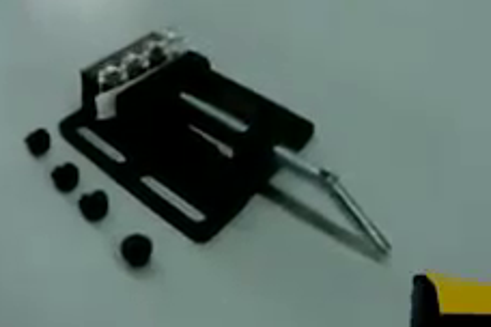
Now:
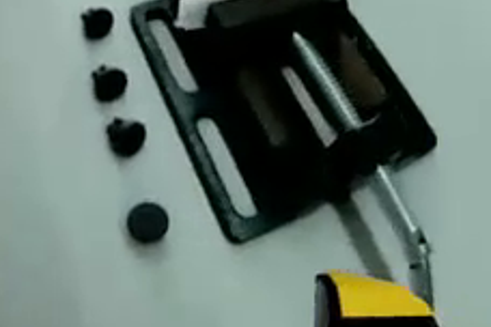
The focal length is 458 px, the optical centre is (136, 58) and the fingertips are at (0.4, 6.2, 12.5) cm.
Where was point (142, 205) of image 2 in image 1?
[126, 241]
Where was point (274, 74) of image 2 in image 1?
[181, 128]
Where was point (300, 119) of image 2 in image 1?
[210, 149]
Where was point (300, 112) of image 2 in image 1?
[209, 145]
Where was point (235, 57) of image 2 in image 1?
[147, 125]
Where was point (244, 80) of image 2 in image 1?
[160, 139]
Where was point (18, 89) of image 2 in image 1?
out of view
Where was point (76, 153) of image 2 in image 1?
[59, 230]
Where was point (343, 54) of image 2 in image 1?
[223, 95]
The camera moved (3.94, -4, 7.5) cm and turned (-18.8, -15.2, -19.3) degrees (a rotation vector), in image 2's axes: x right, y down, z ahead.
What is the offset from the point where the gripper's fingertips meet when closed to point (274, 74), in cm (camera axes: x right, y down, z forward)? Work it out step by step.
Same point in image 1: (181, 128)
Lens distortion: small
With the camera's turn undone = (181, 128) rotated by (18.8, 15.2, 19.3) degrees = (307, 11)
Parallax in y = 11 - 74 = -63 px
Pixels from centre = 11 - 58 = -47 px
Depth = (focal length * move down - pixels from centre * move ahead) / parallax = (458 * (-4) - (-47) * 7.5) / (-63) = (-1832 - (-352.5)) / (-63) = -1479.5 / (-63) = 23.5 cm
Right of the camera: about 7.3 cm
Down from the camera: about 0.9 cm
Offset = (right, down, depth) - fingertips = (7.3, 0.9, 23.5) - (0.4, 6.2, 12.5) = (6.9, -5.3, 11.0) cm
Between the fingers? no
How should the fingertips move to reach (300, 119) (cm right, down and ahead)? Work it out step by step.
Same point in image 1: (210, 149)
Lens distortion: small
With the camera's turn undone = (210, 149) rotated by (18.8, 15.2, 19.3) degrees = (328, 42)
Parallax in y = 42 - 119 = -77 px
Pixels from centre = 42 - 58 = -16 px
Depth = (focal length * move down - pixels from centre * move ahead) / parallax = (458 * (-4) - (-16) * 7.5) / (-77) = (-1832 - (-120)) / (-77) = -1712 / (-77) = 22.2 cm
Right of the camera: about 8.4 cm
Down from the camera: about 3.1 cm
Offset = (right, down, depth) - fingertips = (8.4, 3.1, 22.2) - (0.4, 6.2, 12.5) = (8.0, -3.1, 9.7) cm
Between the fingers? no
